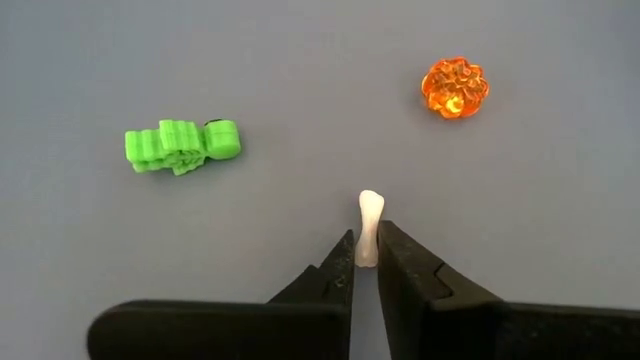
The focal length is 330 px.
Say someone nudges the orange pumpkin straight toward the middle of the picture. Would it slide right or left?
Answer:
left
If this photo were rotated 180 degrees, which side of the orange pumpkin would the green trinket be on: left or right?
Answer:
right
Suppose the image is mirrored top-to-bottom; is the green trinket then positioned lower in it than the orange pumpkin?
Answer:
no
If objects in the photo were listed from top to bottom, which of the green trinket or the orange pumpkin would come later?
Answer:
the green trinket
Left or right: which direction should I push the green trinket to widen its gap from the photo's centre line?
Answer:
left
